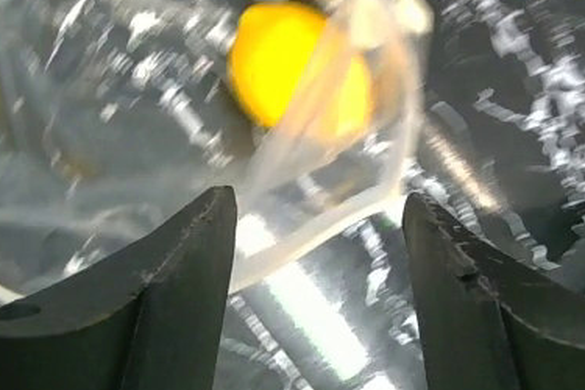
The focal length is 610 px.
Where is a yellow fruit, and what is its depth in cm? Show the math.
Location: (280, 36)
Opposite edges: (229, 53), (370, 85)
Size in the image = √((370 − 229)² + (85 − 53)²) = 145 px
Actual size ≈ 8.3 cm
Depth = focal length × actual size ÷ size in the image = 610 × 8.3 ÷ 145 = 34.9 cm
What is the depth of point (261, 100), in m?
0.337
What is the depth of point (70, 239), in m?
0.335
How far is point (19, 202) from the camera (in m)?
0.331
